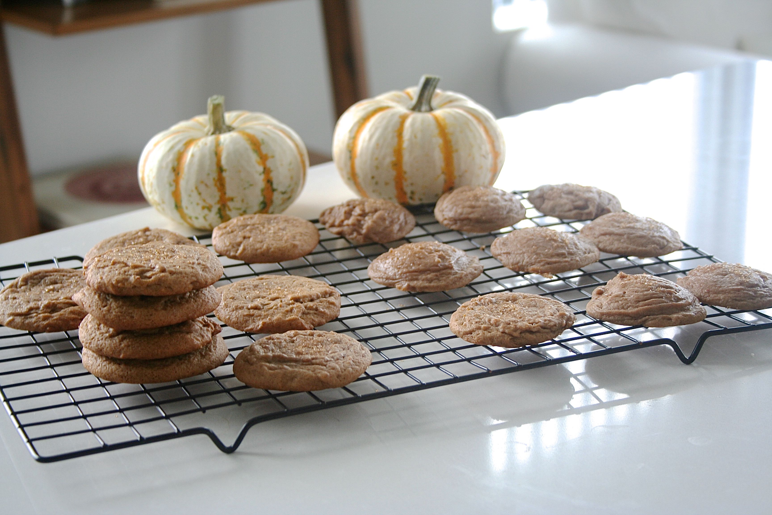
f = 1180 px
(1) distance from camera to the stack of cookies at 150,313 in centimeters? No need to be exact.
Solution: 53 cm
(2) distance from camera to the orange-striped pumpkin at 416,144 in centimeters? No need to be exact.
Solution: 77 cm
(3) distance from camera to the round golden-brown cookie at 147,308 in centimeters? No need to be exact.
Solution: 53 cm
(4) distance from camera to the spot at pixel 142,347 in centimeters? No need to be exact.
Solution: 54 cm
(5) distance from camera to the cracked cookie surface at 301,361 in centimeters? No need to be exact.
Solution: 54 cm
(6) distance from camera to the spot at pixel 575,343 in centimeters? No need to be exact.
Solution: 59 cm
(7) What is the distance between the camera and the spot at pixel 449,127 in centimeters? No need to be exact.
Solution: 77 cm
